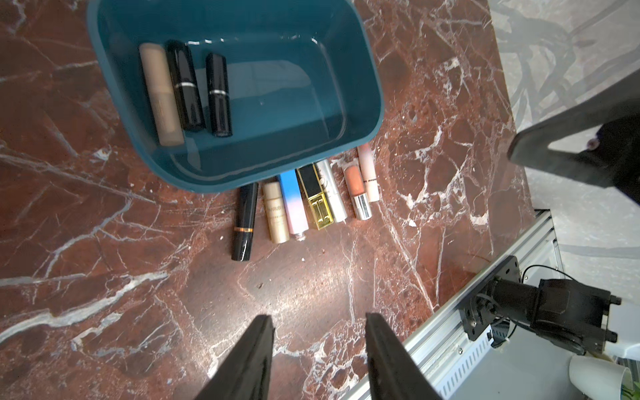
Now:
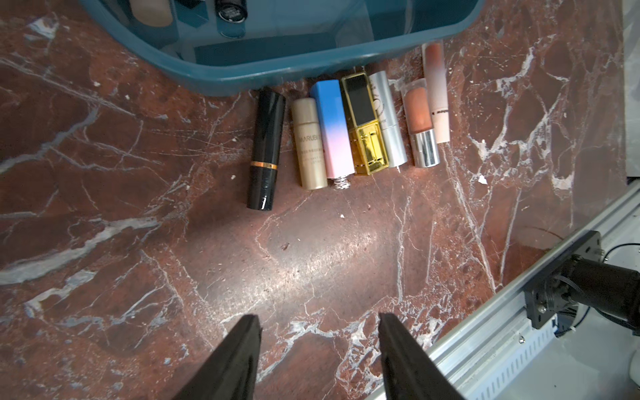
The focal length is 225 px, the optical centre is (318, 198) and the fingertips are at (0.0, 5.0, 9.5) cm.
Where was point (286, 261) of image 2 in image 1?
[261, 297]
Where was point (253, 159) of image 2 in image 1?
[236, 225]
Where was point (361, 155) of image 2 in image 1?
[313, 216]
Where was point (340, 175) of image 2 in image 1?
[298, 232]
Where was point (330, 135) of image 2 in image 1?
[290, 205]
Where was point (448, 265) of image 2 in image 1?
[391, 291]
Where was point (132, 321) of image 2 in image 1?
[145, 350]
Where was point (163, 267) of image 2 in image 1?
[169, 307]
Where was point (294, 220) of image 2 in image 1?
[266, 265]
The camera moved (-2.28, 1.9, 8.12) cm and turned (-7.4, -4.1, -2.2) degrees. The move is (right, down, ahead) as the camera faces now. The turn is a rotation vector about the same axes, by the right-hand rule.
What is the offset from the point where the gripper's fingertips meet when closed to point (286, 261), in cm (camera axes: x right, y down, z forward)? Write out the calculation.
Match in image 1: (261, 297)
Lens distortion: small
Corrected for the turn = (261, 297) rotated by (7.4, 4.1, 2.2) degrees = (277, 261)
Disparity in x = 277 − 286 = -9 px, too small to triangulate
Estimated depth ≈ 18.8 cm
Right of the camera ≈ -2.7 cm
Down from the camera ≈ 4.9 cm
From the fingertips = (right, down, depth) − fingertips = (-2.7, 4.9, 18.8) − (0.0, 5.0, 9.5) = (-2.7, -0.1, 9.3) cm
Would closing now pinch that exact spot? no
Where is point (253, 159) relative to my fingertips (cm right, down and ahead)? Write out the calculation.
Match in image 1: (236, 225)
Lens distortion: small, but non-square pixels can throw off triangulation
Estimated depth ≈ 15.9 cm
Right of the camera ≈ -4.6 cm
Down from the camera ≈ -2.6 cm
From the fingertips = (right, down, depth) − fingertips = (-4.6, -2.6, 15.9) − (0.0, 5.0, 9.5) = (-4.6, -7.6, 6.4) cm
Would closing now pinch that exact spot? no
